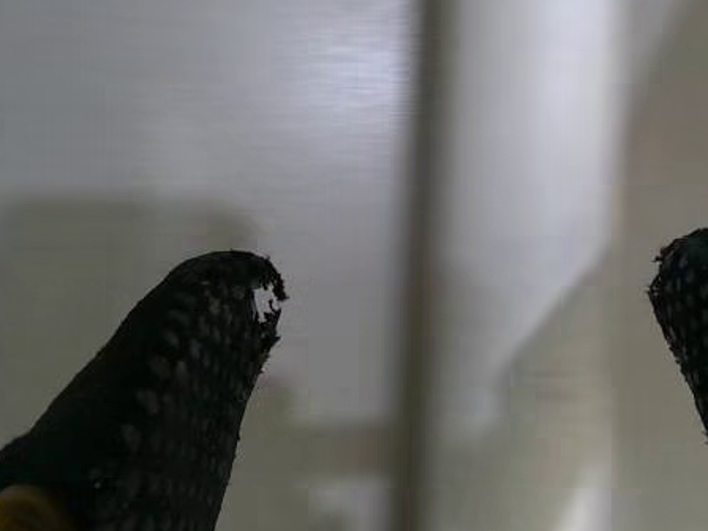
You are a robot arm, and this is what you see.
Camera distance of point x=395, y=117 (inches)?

about 5.5 in

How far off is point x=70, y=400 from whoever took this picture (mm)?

about 68 mm

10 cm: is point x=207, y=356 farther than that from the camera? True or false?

false

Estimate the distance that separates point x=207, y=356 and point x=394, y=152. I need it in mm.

about 76 mm

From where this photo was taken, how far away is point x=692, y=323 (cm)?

about 8.7 cm

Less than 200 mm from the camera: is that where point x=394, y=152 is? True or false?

true

